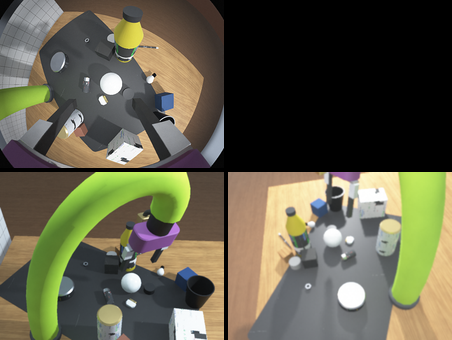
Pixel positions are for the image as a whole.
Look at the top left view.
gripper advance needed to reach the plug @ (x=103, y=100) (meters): 0.130
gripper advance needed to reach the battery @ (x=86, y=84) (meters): 0.135
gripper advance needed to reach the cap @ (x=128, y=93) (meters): 0.119
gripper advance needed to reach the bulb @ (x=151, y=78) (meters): 0.118
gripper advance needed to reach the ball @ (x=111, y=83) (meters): 0.086
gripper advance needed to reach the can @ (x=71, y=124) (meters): 0.047
